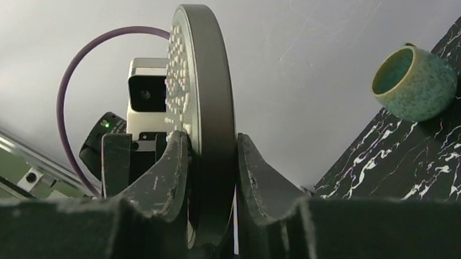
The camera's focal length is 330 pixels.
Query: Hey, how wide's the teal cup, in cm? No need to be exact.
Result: ~12 centimetres
